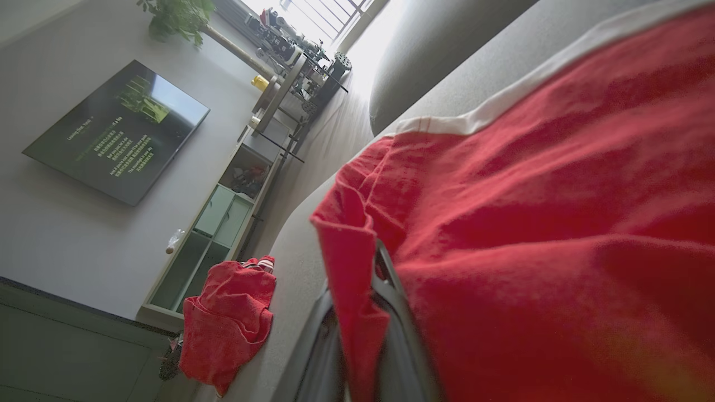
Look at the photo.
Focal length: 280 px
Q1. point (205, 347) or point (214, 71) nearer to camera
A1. point (205, 347)

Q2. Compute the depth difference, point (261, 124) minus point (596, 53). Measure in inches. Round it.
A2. 81 inches

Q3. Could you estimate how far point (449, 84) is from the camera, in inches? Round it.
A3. 10 inches

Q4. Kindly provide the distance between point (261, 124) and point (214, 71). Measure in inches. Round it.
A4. 56 inches

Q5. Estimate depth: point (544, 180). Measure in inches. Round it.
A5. 5 inches

